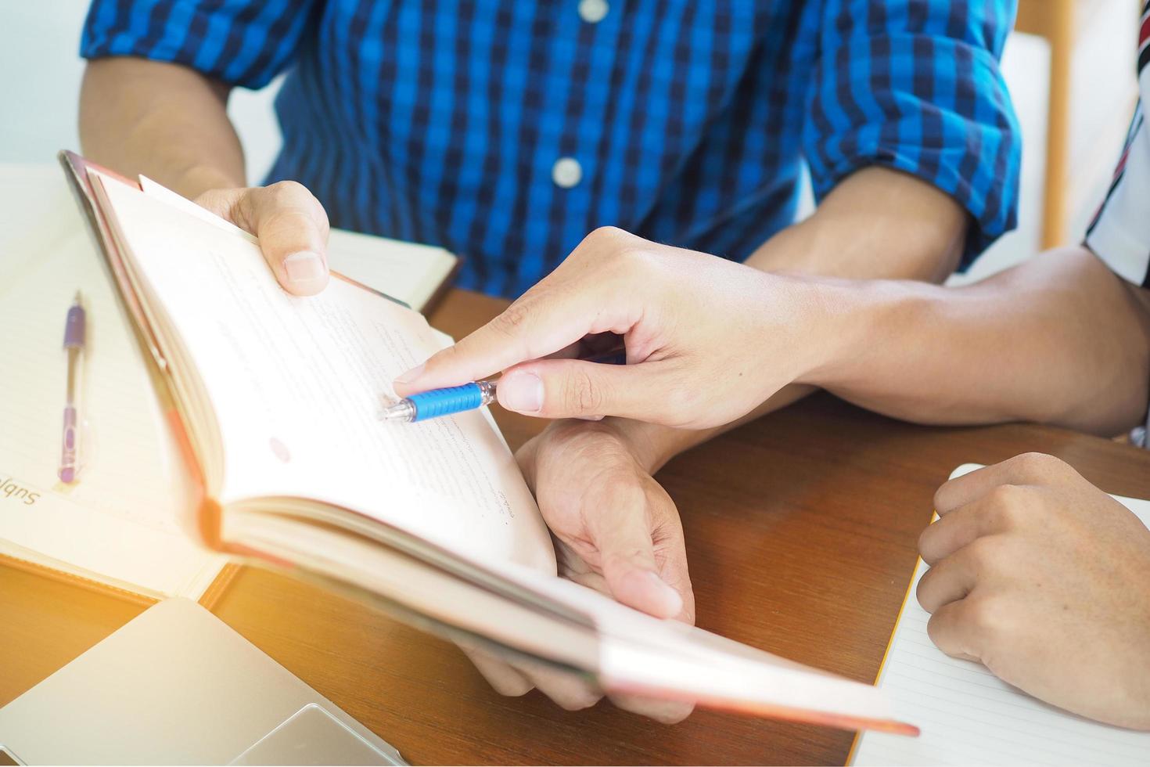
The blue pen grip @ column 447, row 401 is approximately 1.0 centimeters in width.
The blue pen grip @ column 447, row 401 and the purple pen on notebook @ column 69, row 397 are 20.7 centimeters apart.
